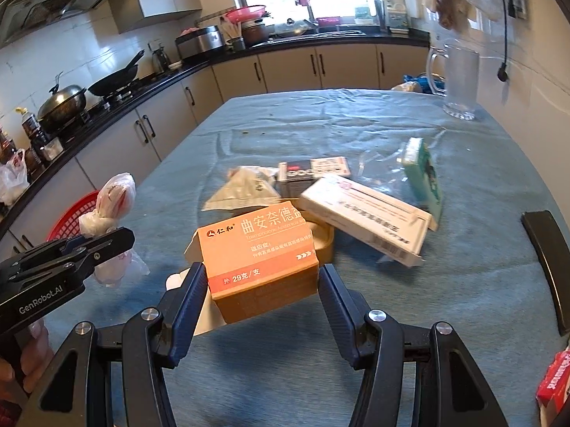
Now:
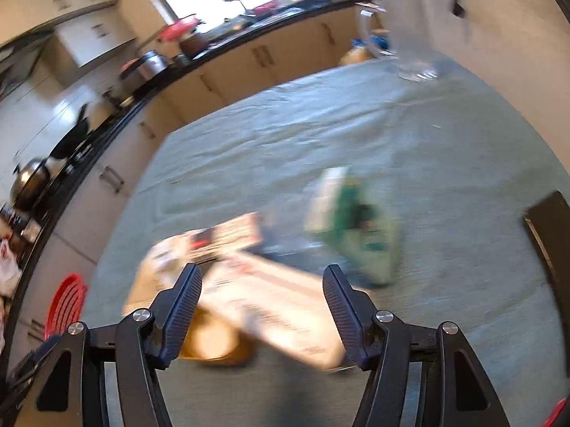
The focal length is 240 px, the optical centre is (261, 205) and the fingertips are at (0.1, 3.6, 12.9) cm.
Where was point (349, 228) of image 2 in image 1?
[426, 173]
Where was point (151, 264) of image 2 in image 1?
[249, 170]
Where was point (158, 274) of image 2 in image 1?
[260, 178]
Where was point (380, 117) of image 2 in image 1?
[429, 132]
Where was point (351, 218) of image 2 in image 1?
[425, 167]
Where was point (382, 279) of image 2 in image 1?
[436, 219]
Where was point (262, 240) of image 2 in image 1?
[350, 174]
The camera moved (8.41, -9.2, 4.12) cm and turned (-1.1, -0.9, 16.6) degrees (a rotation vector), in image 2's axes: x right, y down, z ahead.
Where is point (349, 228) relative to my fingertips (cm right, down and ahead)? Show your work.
Same point in image 1: (426, 173)
Lens distortion: too large to triangulate
Estimated depth: about 13.8 cm
Right of the camera: about 5.4 cm
Down from the camera: about 1.4 cm
From the fingertips = (right, down, depth) - fingertips = (5.4, 1.4, 13.8) - (0.1, 3.6, 12.9) = (5.3, -2.2, 0.9) cm
Is that point where the fingertips would close? no
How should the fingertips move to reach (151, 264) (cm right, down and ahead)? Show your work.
Same point in image 1: (249, 170)
Lens distortion: too large to triangulate
Estimated depth: about 20.4 cm
Right of the camera: about -10.3 cm
Down from the camera: about 5.6 cm
From the fingertips = (right, down, depth) - fingertips = (-10.3, 5.6, 20.4) - (0.1, 3.6, 12.9) = (-10.4, 2.0, 7.5) cm
Is that point where the fingertips would close? no
